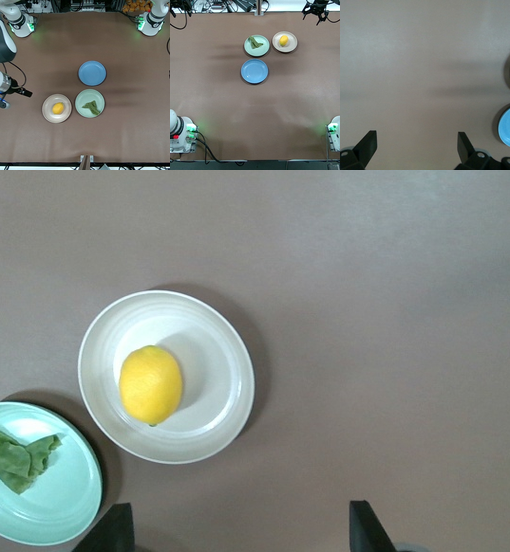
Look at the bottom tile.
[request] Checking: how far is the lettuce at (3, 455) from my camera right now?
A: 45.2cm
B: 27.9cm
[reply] A
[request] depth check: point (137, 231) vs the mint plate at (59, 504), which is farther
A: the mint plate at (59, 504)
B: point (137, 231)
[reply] A
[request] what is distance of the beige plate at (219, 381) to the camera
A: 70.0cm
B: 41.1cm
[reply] B
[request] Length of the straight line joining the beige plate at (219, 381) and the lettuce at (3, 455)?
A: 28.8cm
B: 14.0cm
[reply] A
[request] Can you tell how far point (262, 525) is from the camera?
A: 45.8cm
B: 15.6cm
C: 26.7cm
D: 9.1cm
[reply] A
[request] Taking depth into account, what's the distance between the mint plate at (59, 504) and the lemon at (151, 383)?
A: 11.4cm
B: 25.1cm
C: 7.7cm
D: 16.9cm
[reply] B
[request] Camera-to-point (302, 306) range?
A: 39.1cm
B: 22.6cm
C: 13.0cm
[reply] A
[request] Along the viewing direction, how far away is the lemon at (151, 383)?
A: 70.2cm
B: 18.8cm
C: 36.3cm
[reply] C
